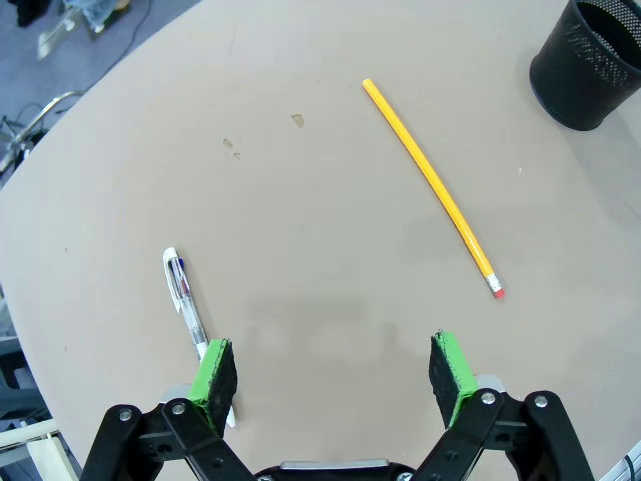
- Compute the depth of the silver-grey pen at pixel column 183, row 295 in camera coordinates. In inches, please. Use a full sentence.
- The z-distance from the camera to the silver-grey pen at pixel column 183, row 295 is 10.3 inches.
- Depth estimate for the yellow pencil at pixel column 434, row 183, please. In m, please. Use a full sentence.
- The camera is separated from the yellow pencil at pixel column 434, row 183 by 0.242 metres.
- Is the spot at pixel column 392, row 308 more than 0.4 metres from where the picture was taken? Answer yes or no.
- no
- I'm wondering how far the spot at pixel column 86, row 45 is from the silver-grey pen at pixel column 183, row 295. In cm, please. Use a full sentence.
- The real-world distance between the silver-grey pen at pixel column 183, row 295 and the spot at pixel column 86, row 45 is approximately 196.6 centimetres.
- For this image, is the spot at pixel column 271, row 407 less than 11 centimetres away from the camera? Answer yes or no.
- no
